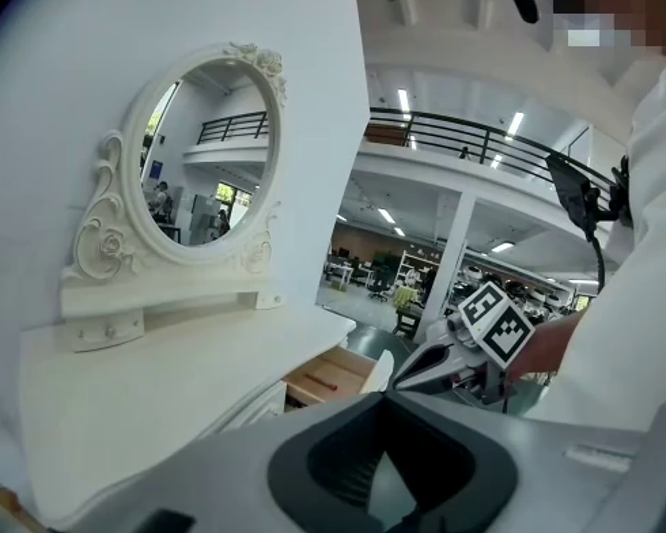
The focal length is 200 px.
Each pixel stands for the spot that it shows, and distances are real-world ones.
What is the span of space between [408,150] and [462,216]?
4.614ft

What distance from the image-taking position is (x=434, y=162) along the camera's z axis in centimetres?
277.7

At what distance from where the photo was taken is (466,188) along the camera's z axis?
2.559 m

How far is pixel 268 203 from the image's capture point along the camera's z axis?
0.819 meters

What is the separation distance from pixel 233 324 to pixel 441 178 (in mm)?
3263

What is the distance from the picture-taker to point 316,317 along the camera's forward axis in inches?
33.90

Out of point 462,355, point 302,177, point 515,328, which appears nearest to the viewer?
point 515,328

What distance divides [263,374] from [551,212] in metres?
3.770

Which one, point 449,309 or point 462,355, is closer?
point 462,355

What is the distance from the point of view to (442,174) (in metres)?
2.751

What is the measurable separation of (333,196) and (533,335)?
1.282 meters

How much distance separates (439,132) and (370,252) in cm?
341.6

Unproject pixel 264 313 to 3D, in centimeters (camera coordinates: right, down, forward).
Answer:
(-26.3, 17.1, 76.3)

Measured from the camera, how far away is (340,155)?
1.222 meters

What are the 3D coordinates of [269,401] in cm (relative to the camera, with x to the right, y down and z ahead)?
(-14.8, 28.5, 38.8)

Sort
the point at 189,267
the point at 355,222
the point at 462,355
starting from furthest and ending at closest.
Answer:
1. the point at 355,222
2. the point at 189,267
3. the point at 462,355

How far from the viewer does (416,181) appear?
9.767 ft

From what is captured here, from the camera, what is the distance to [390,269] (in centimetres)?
534.8

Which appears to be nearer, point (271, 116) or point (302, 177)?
point (271, 116)

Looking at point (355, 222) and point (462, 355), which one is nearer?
point (462, 355)

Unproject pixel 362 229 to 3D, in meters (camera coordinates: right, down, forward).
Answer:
(0.794, -1.056, 5.692)

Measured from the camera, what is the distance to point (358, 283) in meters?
5.648

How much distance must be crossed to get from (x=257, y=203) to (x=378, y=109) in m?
3.897
